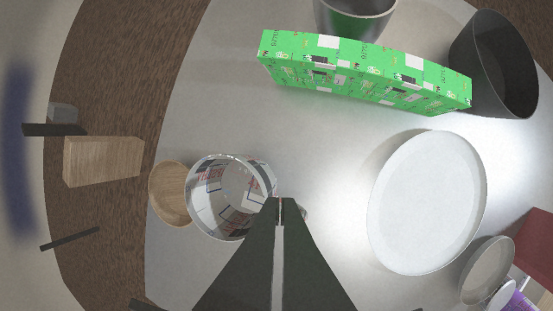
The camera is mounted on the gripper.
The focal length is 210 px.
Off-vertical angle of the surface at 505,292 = 89°
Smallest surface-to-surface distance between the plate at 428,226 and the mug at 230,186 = 2.7 in
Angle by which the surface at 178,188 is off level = 0°
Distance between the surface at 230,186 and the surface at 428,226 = 10.5 in
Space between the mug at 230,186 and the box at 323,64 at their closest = 3.4 in
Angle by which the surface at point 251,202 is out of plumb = 90°
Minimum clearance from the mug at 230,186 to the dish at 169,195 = 0.6 in
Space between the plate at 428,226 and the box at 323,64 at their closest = 0.7 in
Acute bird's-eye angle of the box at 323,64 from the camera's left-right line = 11°
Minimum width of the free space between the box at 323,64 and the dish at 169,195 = 5.9 in
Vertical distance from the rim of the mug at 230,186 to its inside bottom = 2.8 in
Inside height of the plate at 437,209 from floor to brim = 0.5 in
